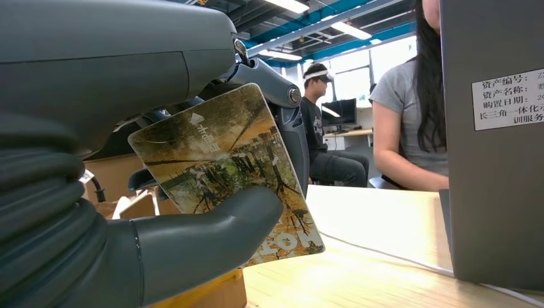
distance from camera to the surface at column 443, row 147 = 68.8 cm
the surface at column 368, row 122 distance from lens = 281.4 cm
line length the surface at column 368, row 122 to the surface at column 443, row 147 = 221.7 cm
